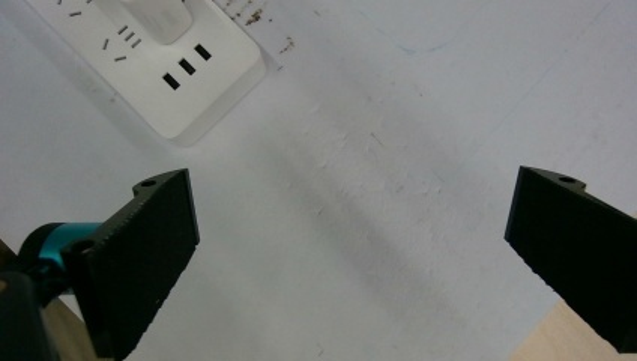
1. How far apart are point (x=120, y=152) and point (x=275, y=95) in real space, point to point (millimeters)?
118
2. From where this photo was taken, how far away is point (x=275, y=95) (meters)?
0.240
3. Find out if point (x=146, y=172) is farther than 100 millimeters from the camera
yes
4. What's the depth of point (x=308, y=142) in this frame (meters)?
0.239
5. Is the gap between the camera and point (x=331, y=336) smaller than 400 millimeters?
yes
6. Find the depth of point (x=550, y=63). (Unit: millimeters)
253
